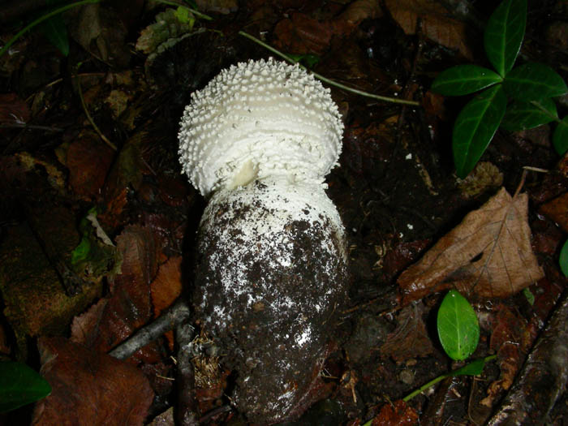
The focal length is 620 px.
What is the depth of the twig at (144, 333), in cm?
25.4
